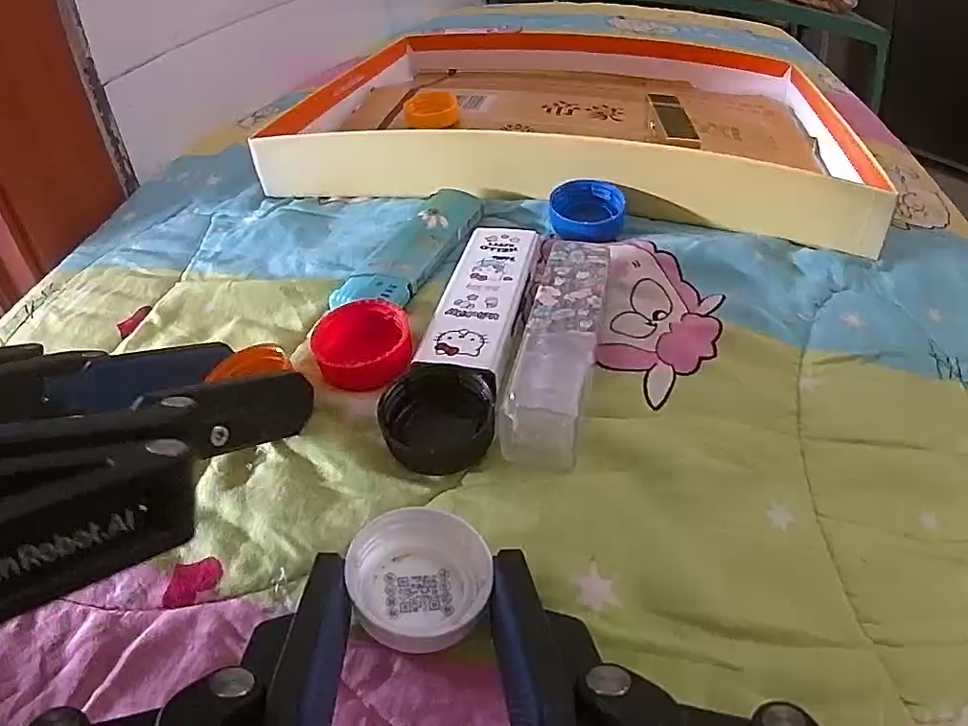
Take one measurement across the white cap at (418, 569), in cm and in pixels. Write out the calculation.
Physical span ≈ 3.1 cm
Edges: (418, 508), (418, 652)
Apparent span = 652 − 508 = 144 px
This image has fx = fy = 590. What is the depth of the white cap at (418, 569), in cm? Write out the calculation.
Depth = focal length × physical span ÷ apparent span = 590 × 3.1 ÷ 144 = 12.7 cm
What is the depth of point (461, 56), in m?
0.39
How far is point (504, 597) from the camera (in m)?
0.10
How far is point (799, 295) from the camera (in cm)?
18.1
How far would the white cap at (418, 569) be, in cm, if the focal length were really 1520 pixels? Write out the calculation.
Depth = focal length × physical span ÷ apparent span = 1520 × 3.1 ÷ 144 = 32.7 cm
